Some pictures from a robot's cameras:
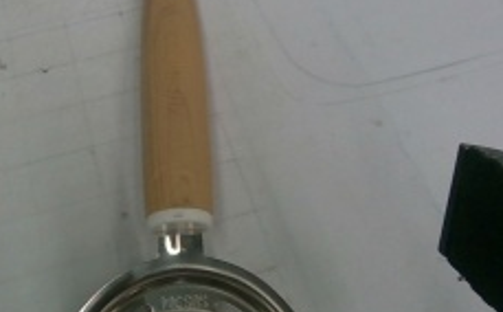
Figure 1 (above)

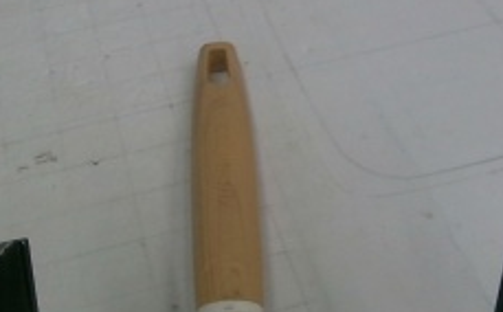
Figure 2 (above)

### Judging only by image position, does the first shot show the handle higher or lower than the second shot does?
higher

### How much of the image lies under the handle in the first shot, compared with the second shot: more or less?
more

